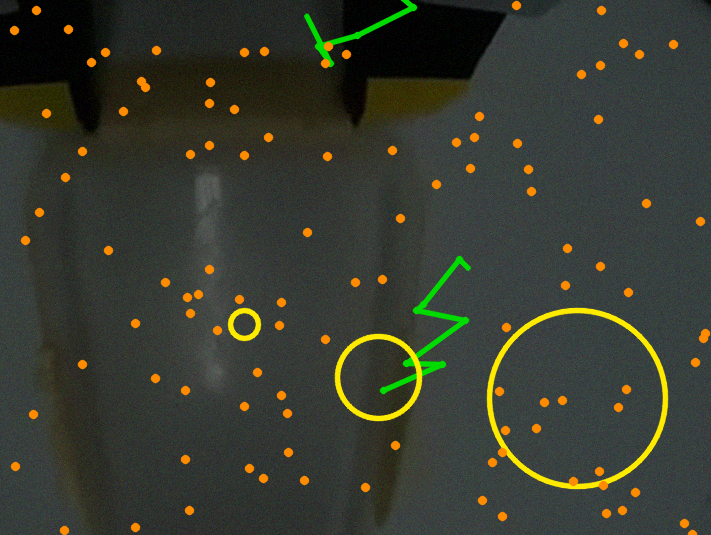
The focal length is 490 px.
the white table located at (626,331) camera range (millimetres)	193
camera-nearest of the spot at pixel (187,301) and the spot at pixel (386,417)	spot at pixel (187,301)
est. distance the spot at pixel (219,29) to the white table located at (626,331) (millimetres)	191
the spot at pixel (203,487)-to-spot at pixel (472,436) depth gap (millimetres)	25
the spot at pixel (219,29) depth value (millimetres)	123
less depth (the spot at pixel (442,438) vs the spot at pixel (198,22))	spot at pixel (198,22)
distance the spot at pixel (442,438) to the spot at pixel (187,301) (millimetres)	108
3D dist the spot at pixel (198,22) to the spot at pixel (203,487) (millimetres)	154
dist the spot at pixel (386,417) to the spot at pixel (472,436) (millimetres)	41
